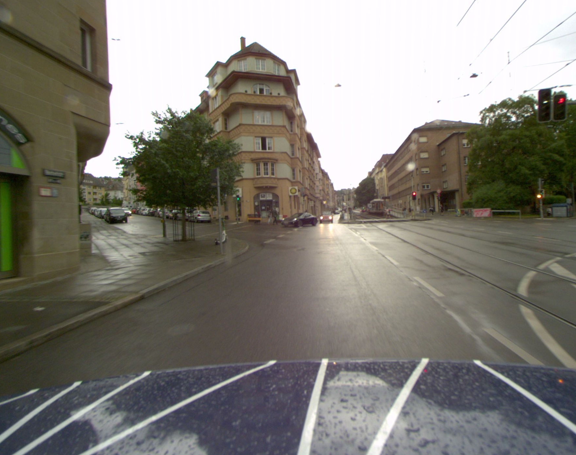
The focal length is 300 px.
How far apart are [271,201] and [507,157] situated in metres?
31.0

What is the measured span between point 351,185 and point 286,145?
12.6 meters

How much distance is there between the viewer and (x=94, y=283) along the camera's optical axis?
299 inches

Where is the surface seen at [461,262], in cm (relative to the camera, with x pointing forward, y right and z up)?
(788, 496, -101)

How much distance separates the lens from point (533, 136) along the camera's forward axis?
31787mm

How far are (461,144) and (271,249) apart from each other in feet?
166

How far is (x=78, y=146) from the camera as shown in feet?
28.3

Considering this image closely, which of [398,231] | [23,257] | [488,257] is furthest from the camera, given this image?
[398,231]

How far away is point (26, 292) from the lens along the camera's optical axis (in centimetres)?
698

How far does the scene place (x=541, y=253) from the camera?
328 inches

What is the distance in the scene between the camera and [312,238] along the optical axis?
1676 centimetres

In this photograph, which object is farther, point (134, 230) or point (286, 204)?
point (286, 204)

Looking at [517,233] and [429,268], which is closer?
[429,268]

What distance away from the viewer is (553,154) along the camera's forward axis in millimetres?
31335

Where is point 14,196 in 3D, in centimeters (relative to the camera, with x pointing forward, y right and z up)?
(709, -570, 69)

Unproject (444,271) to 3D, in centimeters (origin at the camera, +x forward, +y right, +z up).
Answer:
(707, 398, -111)

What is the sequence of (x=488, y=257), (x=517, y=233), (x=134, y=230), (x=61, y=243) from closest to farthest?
(x=61, y=243) → (x=488, y=257) → (x=517, y=233) → (x=134, y=230)

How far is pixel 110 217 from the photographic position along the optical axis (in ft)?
123

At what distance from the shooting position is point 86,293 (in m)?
6.60

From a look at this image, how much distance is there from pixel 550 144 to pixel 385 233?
31.7 meters

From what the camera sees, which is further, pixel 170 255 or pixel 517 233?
pixel 517 233

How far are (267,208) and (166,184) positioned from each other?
22967mm

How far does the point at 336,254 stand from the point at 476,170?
35.7 metres
